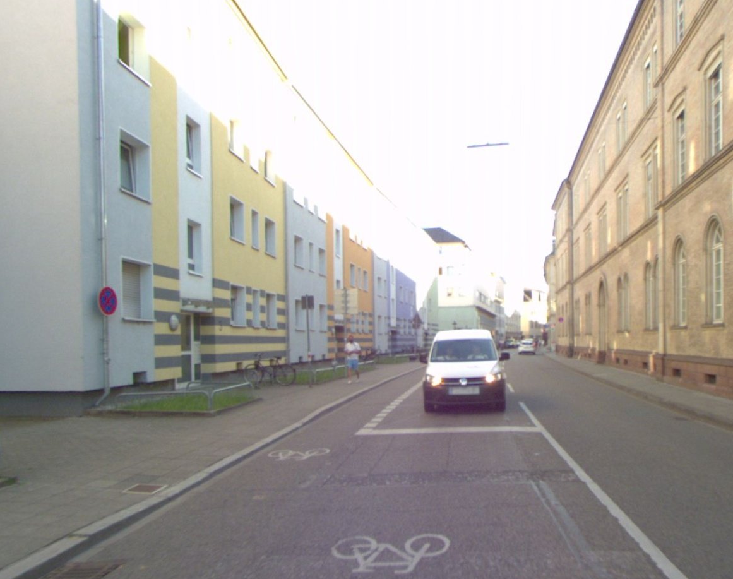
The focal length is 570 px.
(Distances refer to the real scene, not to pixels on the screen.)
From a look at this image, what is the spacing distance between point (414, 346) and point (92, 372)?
3644 cm

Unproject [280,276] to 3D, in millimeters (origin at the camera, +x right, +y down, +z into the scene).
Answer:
(-3262, -430, 23347)

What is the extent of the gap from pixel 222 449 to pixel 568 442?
18.0ft

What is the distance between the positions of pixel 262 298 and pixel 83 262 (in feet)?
31.8

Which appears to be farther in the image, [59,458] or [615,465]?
[59,458]

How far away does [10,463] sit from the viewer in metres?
8.03

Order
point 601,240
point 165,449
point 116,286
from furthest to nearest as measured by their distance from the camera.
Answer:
point 601,240 → point 116,286 → point 165,449

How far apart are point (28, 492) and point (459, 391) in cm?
762

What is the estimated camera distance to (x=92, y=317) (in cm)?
1187

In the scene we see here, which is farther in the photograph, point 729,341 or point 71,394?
point 729,341

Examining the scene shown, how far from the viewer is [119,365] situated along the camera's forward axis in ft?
41.3

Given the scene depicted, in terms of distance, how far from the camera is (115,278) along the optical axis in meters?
12.6

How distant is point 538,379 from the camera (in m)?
21.6

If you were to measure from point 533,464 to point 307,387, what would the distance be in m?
12.6

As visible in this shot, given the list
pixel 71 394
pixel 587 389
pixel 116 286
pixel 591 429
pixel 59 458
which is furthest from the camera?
pixel 587 389

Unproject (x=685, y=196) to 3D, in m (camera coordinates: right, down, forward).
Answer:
(9.40, -2.69, 16.39)

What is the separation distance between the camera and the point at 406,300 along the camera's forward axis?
5001 cm

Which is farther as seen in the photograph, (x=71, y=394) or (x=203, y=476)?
(x=71, y=394)

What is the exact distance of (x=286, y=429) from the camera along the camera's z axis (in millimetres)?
11049

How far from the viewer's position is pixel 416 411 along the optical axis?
1315cm

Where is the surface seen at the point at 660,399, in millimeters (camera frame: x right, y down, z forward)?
(7563, 2822, 13874)

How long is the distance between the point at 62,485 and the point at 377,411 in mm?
7706

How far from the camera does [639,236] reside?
2325 cm
